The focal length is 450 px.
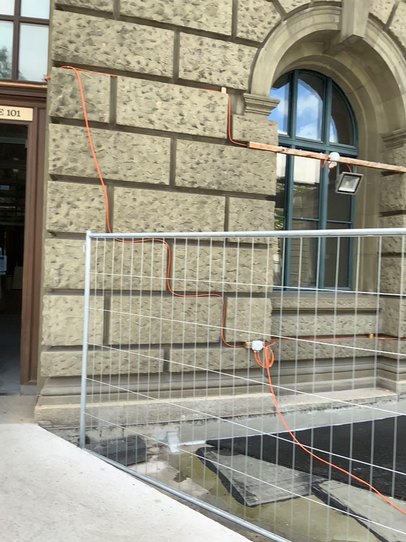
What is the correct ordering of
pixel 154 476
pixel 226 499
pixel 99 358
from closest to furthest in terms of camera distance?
pixel 226 499
pixel 154 476
pixel 99 358

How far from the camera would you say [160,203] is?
4316mm

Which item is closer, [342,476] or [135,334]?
[342,476]

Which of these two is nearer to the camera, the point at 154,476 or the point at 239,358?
the point at 154,476

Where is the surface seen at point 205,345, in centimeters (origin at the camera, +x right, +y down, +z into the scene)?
(1, 75, 446)

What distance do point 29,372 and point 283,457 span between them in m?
2.54

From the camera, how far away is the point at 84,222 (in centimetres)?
410

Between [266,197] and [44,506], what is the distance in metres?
3.34

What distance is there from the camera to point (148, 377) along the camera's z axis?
4.29 meters

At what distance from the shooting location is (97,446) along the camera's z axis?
12.8ft

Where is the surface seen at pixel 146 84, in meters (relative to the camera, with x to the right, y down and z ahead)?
(-0.55, -1.74, 4.25)

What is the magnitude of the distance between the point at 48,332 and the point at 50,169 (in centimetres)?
145

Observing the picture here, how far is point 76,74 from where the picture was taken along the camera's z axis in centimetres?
405

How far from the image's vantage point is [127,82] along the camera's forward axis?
420 cm

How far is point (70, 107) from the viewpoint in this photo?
4.05m

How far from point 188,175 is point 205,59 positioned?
45.8 inches

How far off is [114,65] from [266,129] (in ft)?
5.33

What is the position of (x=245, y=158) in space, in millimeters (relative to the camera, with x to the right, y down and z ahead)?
(420, -1121, 4578)

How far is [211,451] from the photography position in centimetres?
415

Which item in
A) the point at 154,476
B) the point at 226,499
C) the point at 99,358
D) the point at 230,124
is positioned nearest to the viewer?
the point at 226,499

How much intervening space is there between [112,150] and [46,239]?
1.01 m

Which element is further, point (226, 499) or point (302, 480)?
point (302, 480)

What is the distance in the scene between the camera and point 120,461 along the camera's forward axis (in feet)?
12.6
